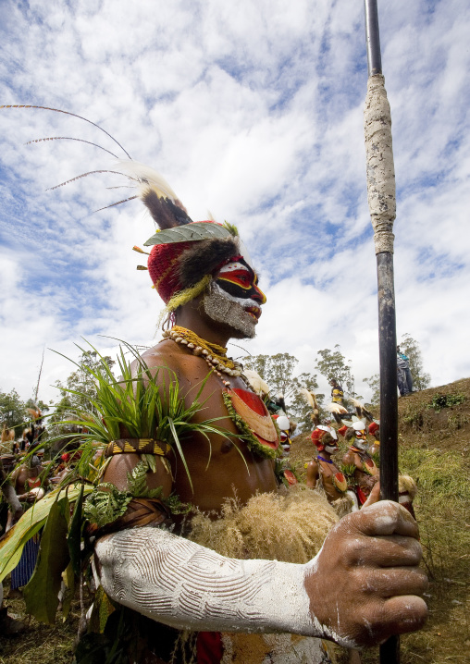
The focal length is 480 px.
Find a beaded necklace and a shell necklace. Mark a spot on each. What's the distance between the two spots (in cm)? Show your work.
Beaded necklace: at (236, 397), depth ≈ 81.3 cm
Shell necklace: at (205, 351), depth ≈ 85.7 cm
Difference across the image ≈ 9.3 cm
Depth difference = 85.7 - 81.3 = 4.4 cm
Straight-line distance = sqrt(difference across the image^2 + depth difference^2) = sqrt(9.3^2 + 4.4^2) = 10.3 cm
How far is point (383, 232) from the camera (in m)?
0.542
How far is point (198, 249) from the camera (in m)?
0.903
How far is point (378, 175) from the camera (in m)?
0.550
